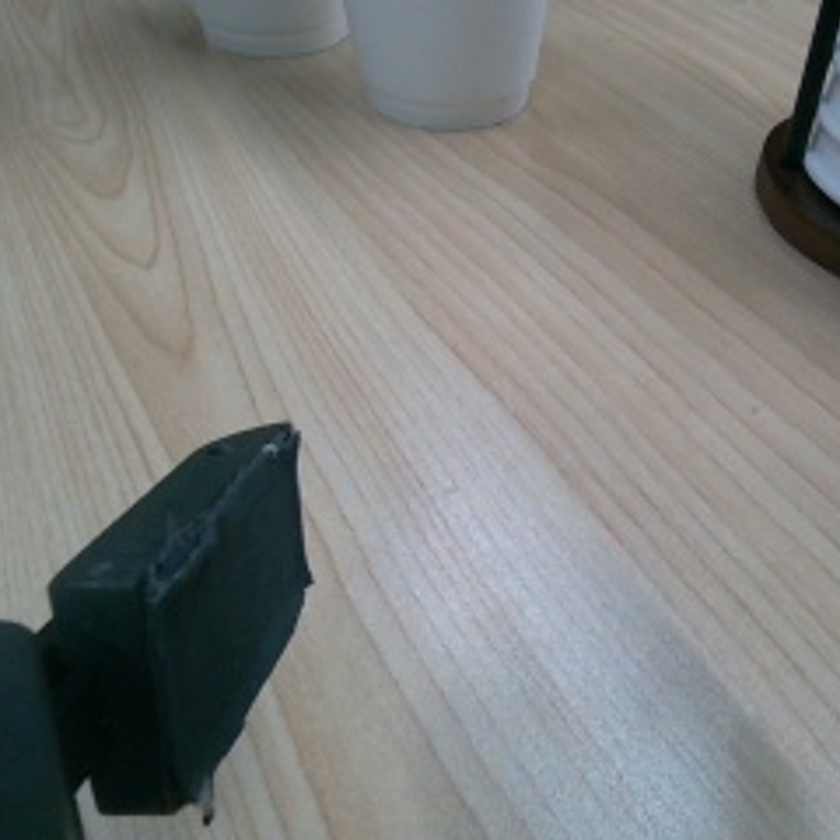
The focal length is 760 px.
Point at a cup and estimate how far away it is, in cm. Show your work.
Position in the image: (446, 50)
Edge pixels: (362, 64), (533, 64)
Size in pixels = 533 − 362 = 171 px
Physical size ≈ 5.7 cm
Distance from the camera = focal length × physical size / size in pixels = 760 × 5.7 / 171 = 25.3 cm
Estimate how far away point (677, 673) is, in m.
0.129
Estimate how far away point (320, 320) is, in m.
0.189
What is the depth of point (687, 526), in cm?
15.0
